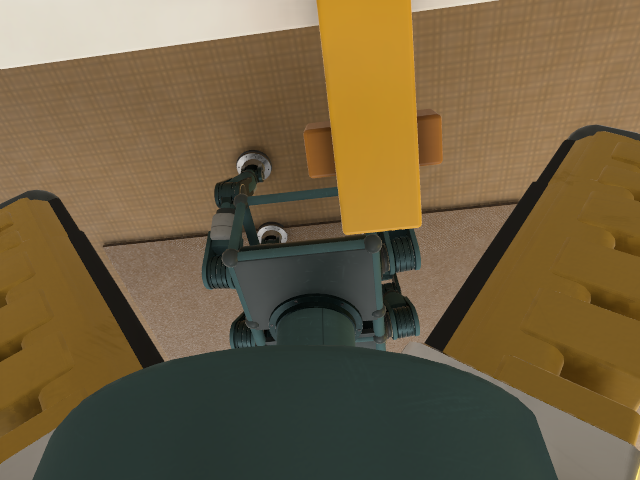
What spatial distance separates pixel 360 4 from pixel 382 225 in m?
0.085

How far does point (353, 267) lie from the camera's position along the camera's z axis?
897mm

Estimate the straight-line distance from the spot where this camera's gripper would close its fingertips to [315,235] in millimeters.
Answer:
1366

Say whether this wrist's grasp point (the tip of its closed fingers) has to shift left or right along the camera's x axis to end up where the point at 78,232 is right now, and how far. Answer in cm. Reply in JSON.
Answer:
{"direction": "left", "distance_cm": 4.7}

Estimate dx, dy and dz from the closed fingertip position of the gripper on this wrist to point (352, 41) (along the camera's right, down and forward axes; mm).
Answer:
(15, -66, 59)

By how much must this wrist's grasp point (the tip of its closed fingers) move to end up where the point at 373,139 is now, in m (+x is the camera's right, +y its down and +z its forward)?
(0.024, -0.033, 0.072)

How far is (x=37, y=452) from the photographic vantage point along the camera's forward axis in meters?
0.059

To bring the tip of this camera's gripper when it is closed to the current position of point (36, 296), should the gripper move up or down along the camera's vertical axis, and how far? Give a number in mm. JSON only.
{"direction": "down", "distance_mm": 17}

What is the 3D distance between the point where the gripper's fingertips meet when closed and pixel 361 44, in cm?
9.0

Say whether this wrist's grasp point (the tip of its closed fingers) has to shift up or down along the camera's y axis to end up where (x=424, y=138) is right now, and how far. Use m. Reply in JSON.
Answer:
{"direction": "up", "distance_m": 0.037}

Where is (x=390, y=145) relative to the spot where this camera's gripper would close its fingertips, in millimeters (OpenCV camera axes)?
(31, -30, 73)

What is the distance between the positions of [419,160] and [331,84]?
5.4 cm

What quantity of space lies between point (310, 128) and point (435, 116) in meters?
0.054

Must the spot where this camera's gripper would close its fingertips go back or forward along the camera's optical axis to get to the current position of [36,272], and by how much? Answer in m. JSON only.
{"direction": "back", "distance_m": 0.030}

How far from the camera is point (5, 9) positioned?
0.234m

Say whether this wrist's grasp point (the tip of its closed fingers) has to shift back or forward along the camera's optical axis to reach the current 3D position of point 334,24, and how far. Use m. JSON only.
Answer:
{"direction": "forward", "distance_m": 0.057}

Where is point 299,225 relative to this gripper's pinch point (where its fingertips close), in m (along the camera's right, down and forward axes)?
(-0.060, -0.037, 1.345)

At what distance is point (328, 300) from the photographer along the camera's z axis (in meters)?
0.946

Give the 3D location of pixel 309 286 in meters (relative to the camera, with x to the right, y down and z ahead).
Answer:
(-0.020, 0.091, 0.931)

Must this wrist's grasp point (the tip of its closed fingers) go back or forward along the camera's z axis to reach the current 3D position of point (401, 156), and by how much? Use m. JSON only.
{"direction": "forward", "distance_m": 0.074}
